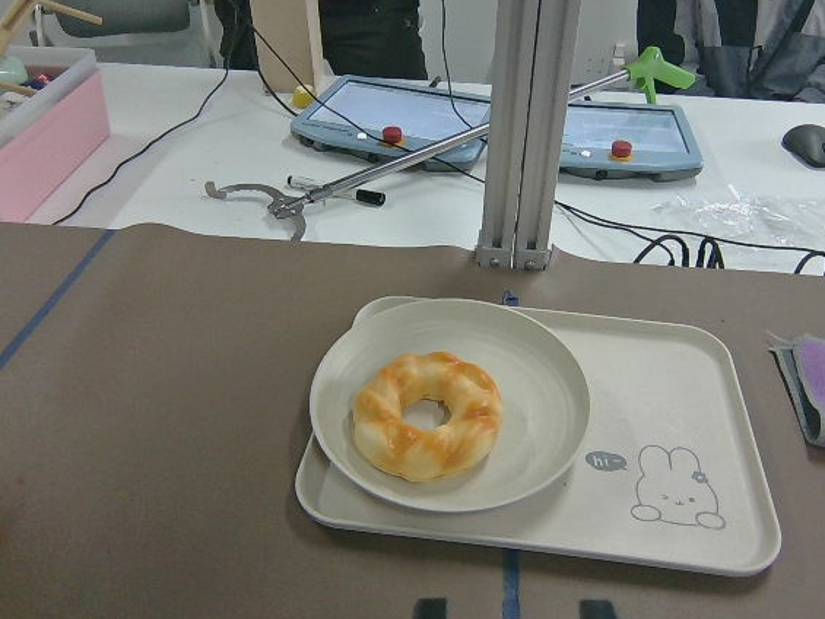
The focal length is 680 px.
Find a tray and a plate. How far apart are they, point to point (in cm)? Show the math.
Tray: at (663, 489), depth ≈ 45.5 cm
Plate: at (536, 373), depth ≈ 52.5 cm
Difference in the image plane ≈ 10.4 cm
Depth difference = 52.5 − 45.5 = 7.0 cm
Total distance = √(difference in the image plane² + depth difference²) = √(10.4² + 7.0²) = 12.5 cm
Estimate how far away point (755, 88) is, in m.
1.368
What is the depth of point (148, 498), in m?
0.436
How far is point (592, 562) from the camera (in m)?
0.413
